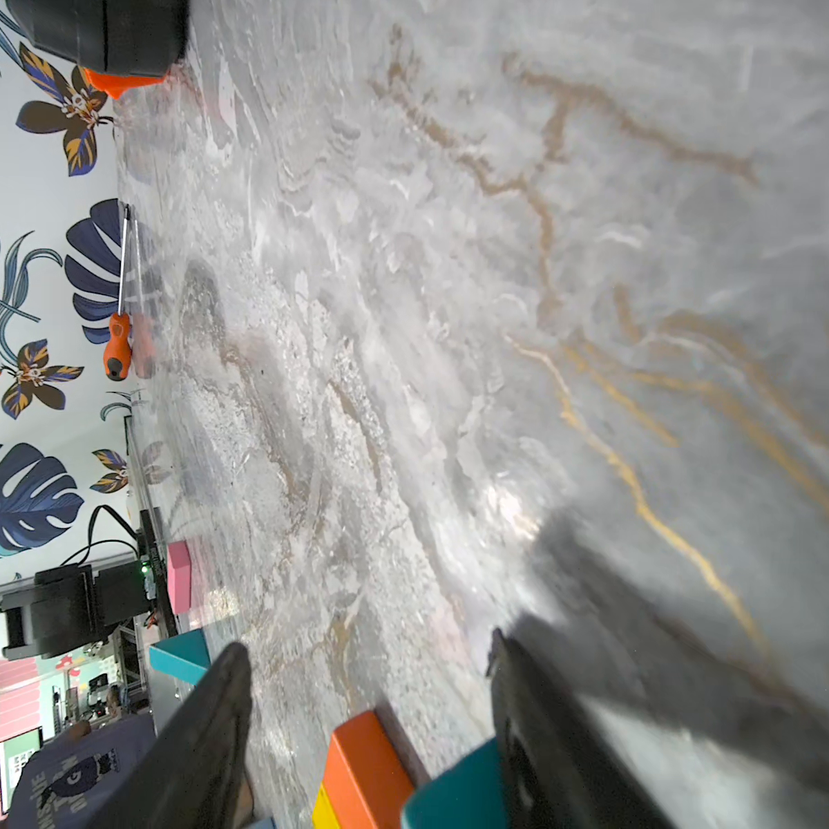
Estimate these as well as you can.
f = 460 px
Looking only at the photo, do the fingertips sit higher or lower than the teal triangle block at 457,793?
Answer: higher
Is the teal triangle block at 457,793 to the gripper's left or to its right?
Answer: right
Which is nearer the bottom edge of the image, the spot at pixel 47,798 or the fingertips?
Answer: the spot at pixel 47,798
